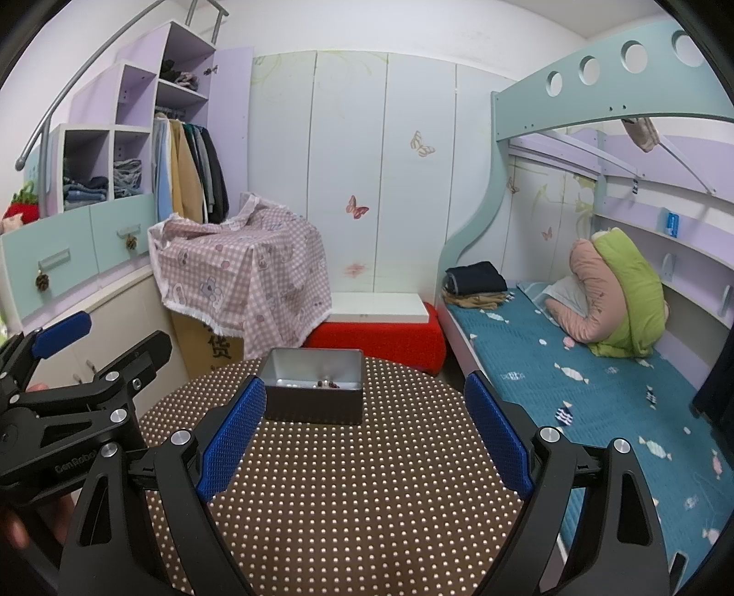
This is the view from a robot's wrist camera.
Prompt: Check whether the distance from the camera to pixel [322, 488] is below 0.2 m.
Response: no

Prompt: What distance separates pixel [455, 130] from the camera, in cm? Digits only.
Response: 131.7

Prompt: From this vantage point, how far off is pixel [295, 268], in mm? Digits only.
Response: 1179

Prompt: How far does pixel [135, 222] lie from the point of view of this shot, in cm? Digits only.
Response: 80.4

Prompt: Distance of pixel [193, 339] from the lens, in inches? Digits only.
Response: 39.8

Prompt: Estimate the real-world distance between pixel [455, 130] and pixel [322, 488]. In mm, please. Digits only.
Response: 1687

